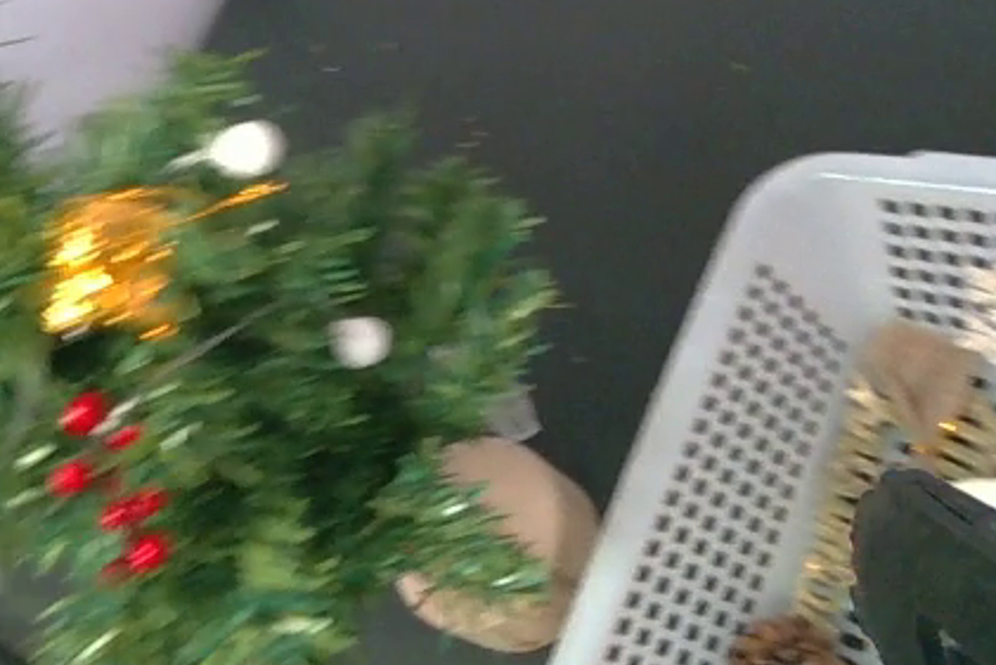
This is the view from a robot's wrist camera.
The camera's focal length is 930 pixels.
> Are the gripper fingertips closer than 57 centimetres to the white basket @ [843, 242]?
yes
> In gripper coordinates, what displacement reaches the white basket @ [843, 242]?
right 18.7 centimetres / down 12.1 centimetres / forward 28.3 centimetres
